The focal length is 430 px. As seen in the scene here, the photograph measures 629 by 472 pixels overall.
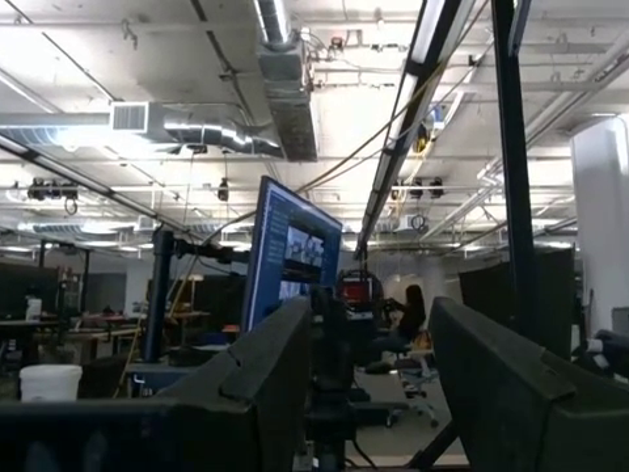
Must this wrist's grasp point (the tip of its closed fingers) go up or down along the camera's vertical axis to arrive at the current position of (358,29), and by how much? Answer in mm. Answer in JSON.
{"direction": "up", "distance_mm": 1283}

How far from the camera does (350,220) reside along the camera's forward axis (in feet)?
16.223

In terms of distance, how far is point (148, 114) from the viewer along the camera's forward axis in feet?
10.458

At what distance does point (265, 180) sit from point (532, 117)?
122.84 inches

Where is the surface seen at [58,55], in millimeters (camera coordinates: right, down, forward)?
(-1697, -1197, 2885)

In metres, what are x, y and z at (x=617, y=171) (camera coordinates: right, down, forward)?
(2.568, -0.550, 3.448)

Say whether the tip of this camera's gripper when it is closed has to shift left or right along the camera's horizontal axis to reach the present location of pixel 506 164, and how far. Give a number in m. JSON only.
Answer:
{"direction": "right", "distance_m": 0.336}

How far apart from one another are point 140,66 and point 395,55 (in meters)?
1.740

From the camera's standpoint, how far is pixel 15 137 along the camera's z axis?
3284 millimetres

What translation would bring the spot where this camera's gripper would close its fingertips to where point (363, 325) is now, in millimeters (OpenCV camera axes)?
(60, 116, 533)

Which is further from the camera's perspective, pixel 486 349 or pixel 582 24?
pixel 582 24

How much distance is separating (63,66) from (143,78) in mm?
511

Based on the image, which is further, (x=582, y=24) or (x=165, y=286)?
(x=582, y=24)

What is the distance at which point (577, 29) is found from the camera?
2555mm

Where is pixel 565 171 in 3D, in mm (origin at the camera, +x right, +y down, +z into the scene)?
(2670, -691, 4371)

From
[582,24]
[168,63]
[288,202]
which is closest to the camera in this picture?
[288,202]

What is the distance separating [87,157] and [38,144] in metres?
0.704

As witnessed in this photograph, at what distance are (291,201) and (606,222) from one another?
3.485 m

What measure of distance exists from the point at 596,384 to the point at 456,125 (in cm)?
385.7

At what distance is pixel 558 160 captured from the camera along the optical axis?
4201 mm

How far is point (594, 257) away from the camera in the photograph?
3.574m

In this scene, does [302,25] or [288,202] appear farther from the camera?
[302,25]

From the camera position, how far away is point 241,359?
0.232ft

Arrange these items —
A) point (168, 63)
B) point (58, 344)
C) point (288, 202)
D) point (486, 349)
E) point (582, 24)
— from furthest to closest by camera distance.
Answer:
point (58, 344)
point (168, 63)
point (582, 24)
point (288, 202)
point (486, 349)

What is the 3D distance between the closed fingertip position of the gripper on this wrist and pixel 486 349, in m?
0.038

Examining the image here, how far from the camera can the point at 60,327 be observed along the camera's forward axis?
3747mm

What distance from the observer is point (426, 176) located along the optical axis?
14.964ft
